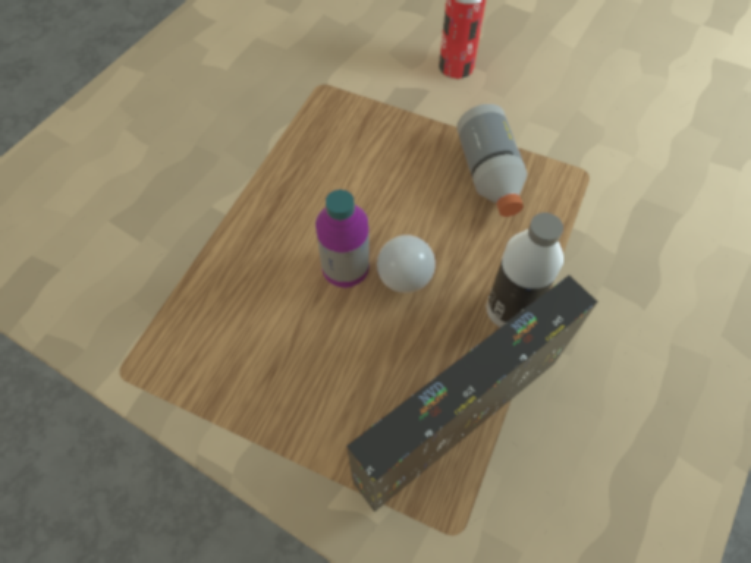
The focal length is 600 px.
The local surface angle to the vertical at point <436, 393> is 90 degrees.
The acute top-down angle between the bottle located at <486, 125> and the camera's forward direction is 10 degrees.
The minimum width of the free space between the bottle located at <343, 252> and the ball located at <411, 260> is 1.1 cm.
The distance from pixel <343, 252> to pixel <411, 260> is 7.5 cm.
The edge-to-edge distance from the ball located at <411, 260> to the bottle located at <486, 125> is 10.5 cm.
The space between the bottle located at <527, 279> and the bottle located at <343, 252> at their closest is 14.5 cm.
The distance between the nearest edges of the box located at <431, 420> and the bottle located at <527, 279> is 1.7 cm.
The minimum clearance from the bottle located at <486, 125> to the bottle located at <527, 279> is 8.6 cm.
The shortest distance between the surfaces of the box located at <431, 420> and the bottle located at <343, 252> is 18.0 cm.
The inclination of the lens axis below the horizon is 61 degrees.
